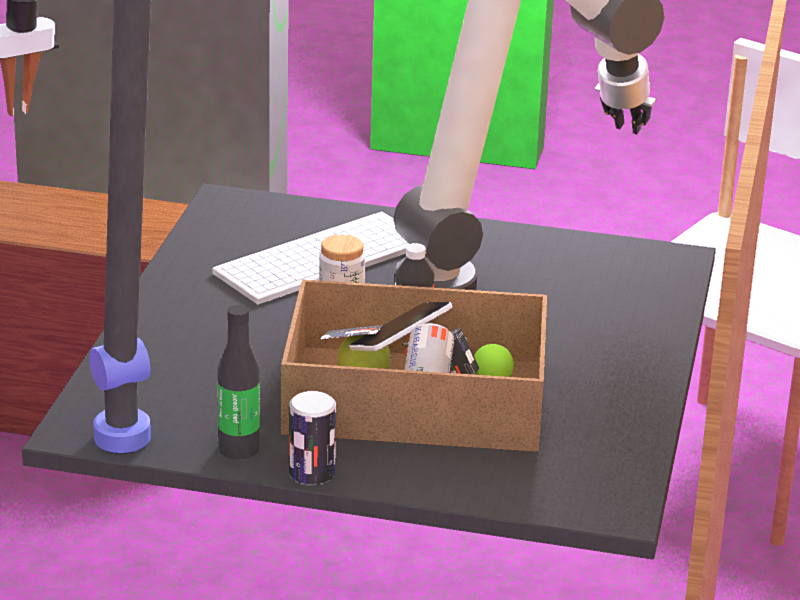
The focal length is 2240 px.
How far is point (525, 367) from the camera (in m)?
3.491
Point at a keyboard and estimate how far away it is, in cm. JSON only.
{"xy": [302, 259], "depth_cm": 375.2}
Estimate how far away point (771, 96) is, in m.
3.443
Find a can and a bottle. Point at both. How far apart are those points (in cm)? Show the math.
Can: pixel (312, 438), depth ≈ 314.6 cm
Bottle: pixel (238, 390), depth ≈ 318.8 cm
Difference across the image ≈ 12.5 cm
Depth difference = 318.8 − 314.6 = 4.2 cm
Straight-line distance = √(difference across the image² + depth difference²) = √(12.5² + 4.2²) = 13.2 cm
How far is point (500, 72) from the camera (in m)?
3.538
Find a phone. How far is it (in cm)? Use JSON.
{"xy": [401, 326], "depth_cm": 335.9}
